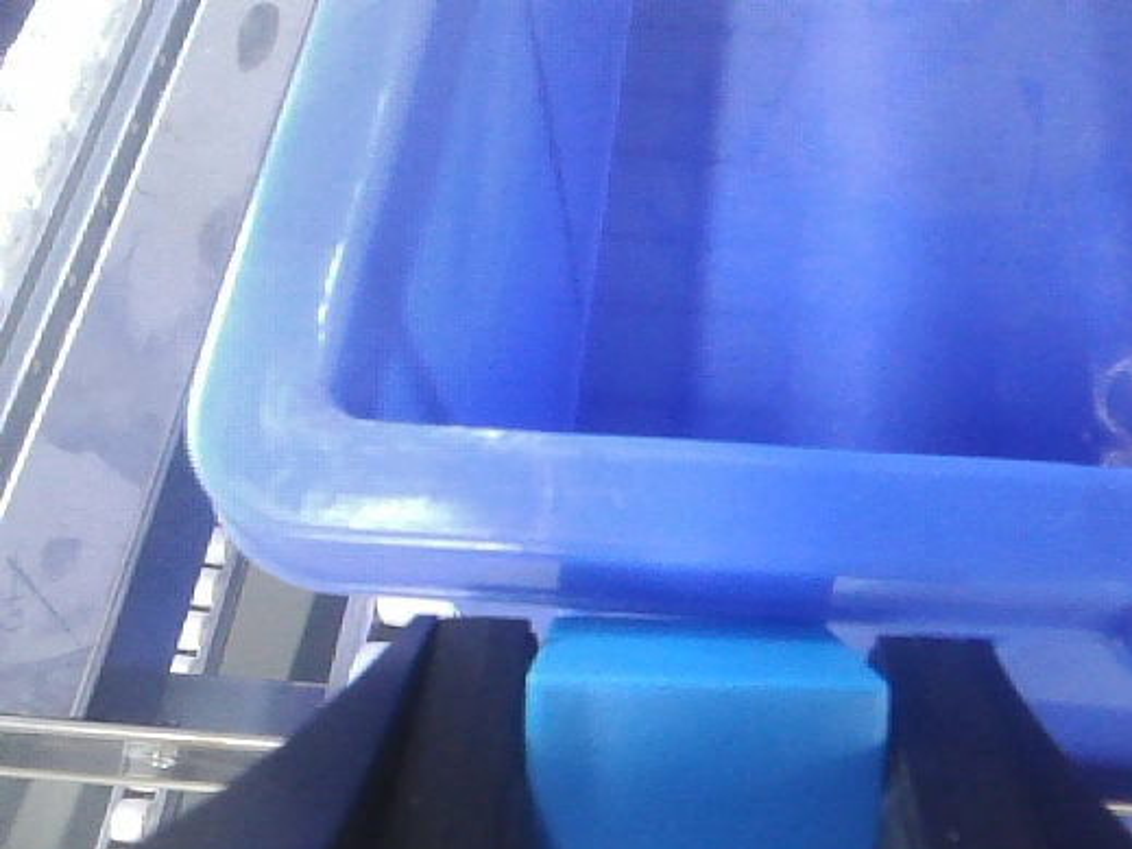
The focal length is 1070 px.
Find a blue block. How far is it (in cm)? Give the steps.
Location: (703, 810)
Edges: (532, 830), (875, 836)
Apparent span = sqrt((875 - 532)**2 + (836 - 830)**2) = 343 px
True span ~ 3.2 cm
Distance = focal length * true span / apparent span = 1070 * 3.2 / 343 = 10.0 cm
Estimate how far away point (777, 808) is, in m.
0.101
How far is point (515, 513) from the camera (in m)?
0.127
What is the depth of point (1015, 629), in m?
0.133
